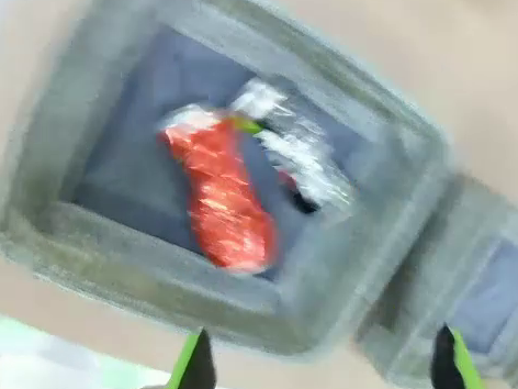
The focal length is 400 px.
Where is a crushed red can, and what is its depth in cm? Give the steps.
Pixel: (236, 232)
Edges: (185, 108), (252, 273)
Span in pixels = sqrt((252 - 185)**2 + (273 - 108)**2) = 178 px
Physical span ~ 13.3 cm
Depth = focal length * physical span / span in pixels = 400 * 13.3 / 178 = 29.9 cm
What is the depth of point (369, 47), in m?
0.316
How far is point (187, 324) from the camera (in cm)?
28.3
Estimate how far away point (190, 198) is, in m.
0.317
